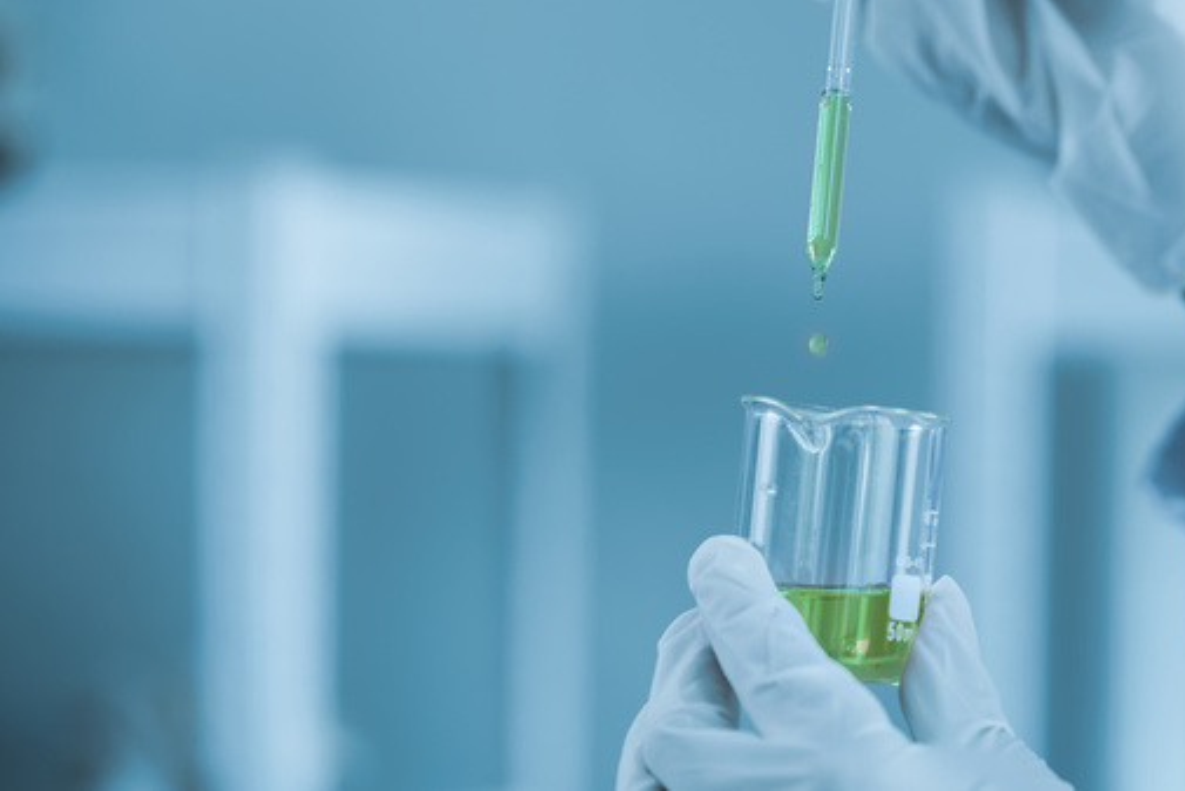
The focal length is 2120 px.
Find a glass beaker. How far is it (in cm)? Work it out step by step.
Position in the image: (845, 522)
Edge pixels: (817, 409), (890, 684)
Size in the image = √((890 - 817)² + (684 - 409)²) = 285 px
True size ≈ 5.9 cm
Depth = focal length · true size / size in the image = 2120 · 5.9 / 285 = 43.9 cm
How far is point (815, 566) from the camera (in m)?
0.443
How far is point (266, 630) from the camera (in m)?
0.652
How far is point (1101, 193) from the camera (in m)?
0.544
